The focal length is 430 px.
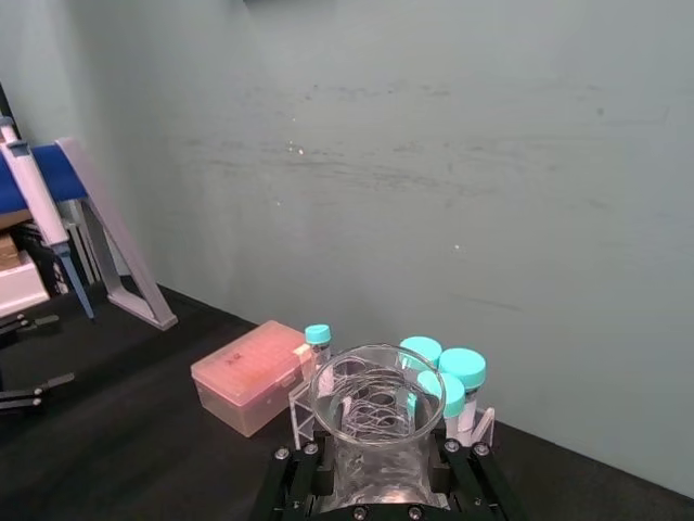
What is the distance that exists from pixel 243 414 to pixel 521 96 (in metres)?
0.512

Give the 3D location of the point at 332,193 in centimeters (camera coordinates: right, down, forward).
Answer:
(-2.7, -12.8, 81.1)

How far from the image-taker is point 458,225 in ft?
2.226

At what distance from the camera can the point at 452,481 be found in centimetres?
12.6

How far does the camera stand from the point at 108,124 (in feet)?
4.012

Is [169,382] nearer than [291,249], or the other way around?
[169,382]

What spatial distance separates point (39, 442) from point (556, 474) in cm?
50.2

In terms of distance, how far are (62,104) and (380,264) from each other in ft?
4.028

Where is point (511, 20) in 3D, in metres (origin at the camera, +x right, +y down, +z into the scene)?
(0.208, -0.304, 0.533)

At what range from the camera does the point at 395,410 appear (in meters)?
0.153

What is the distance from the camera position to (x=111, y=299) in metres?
0.705

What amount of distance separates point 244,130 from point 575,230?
2.146 feet

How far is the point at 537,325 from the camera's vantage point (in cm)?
65.8

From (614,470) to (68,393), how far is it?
576 mm

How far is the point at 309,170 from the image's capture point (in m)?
0.825

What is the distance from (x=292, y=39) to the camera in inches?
29.07

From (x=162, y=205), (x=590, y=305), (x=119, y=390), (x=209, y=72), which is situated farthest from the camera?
(x=162, y=205)

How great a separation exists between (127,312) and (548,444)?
60.8 cm

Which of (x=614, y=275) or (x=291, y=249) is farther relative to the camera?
(x=291, y=249)

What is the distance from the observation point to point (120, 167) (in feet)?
4.183

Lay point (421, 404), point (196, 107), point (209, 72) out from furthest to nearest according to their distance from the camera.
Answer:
point (196, 107) > point (209, 72) > point (421, 404)

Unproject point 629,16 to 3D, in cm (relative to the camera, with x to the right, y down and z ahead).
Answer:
(31.2, -27.0, 46.7)

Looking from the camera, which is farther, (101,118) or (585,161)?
(101,118)
